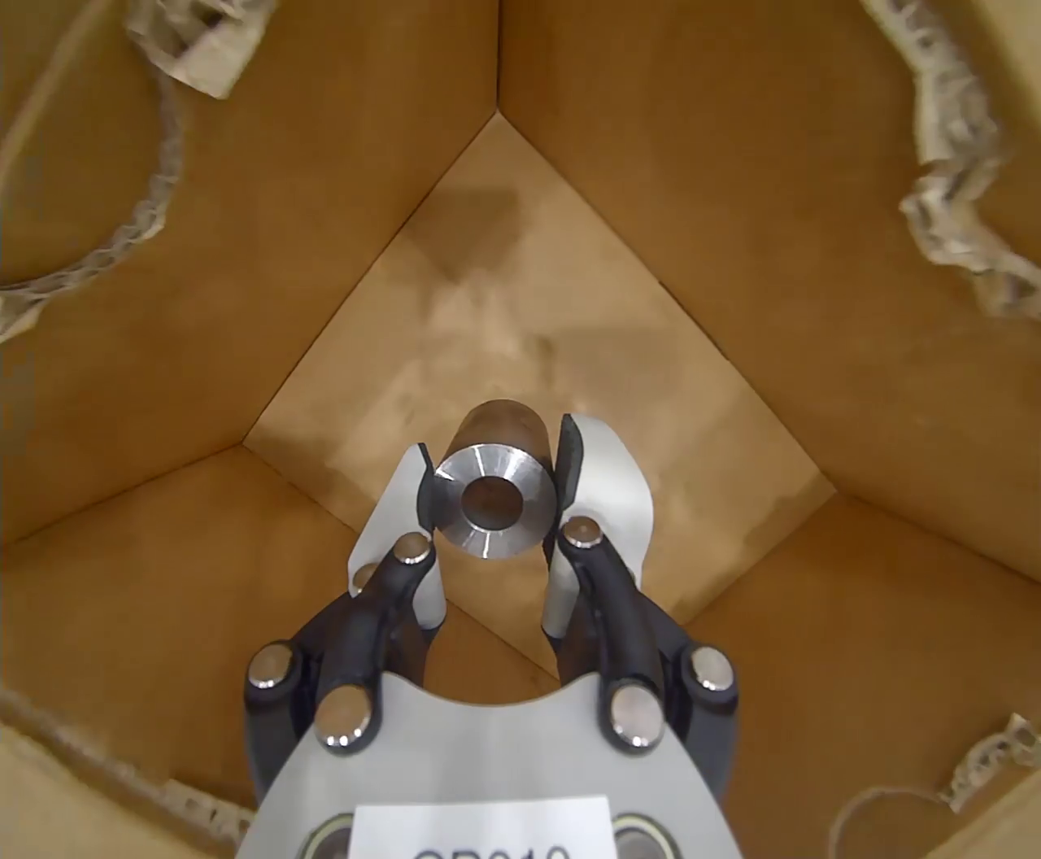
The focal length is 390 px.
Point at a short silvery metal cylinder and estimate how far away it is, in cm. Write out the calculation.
Pixel: (492, 500)
Endpoints: (435, 479), (551, 479)
Span in pixels = 551 − 435 = 116 px
Physical span ≈ 3.3 cm
Distance from the camera = focal length × physical span ÷ span in pixels = 390 × 3.3 ÷ 116 = 11.1 cm
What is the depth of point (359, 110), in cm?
10.8
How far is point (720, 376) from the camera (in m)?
0.218
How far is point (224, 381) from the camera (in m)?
0.158
